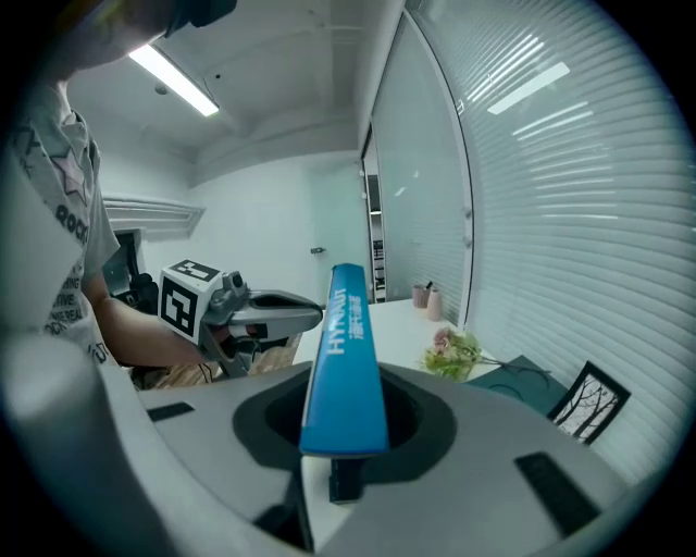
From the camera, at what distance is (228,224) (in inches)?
89.41

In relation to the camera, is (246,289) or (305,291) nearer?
(246,289)

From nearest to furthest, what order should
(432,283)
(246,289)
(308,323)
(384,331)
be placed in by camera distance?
(308,323), (246,289), (384,331), (432,283)

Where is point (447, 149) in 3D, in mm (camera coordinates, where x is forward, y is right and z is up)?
(468, 365, 490)

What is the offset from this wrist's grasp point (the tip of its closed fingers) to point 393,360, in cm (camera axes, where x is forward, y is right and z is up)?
(34.9, 13.4, -19.2)

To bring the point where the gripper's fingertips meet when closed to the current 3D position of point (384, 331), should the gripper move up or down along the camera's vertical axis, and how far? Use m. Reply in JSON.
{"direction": "down", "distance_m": 0.152}

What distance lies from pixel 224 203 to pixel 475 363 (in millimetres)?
3393

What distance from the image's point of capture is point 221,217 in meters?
2.23

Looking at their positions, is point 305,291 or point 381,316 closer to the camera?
point 381,316

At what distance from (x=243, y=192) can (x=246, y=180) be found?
0.669ft

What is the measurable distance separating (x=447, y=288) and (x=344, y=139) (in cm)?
271.4

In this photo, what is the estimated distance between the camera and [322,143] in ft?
6.88

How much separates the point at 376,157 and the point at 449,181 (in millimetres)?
1203

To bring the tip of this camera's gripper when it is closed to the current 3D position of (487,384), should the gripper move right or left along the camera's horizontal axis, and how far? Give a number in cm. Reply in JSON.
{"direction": "right", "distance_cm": 28.6}

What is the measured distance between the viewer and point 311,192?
225.7cm

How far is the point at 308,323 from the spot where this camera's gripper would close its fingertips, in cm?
9.0

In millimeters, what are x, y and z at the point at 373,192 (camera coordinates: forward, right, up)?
(2330, 349, 1344)

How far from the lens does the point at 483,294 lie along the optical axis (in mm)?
449

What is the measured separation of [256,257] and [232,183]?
1.34 meters

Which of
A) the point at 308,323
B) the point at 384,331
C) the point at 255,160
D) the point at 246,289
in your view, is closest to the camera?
the point at 308,323

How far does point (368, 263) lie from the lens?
2.56 m

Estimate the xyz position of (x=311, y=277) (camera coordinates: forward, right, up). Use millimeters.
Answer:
(2541, -621, 21)

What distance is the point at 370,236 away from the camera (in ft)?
8.07

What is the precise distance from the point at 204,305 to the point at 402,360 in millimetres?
490

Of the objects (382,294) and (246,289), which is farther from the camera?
(382,294)

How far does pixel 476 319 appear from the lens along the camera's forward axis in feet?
1.58

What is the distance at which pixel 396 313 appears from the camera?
0.75m
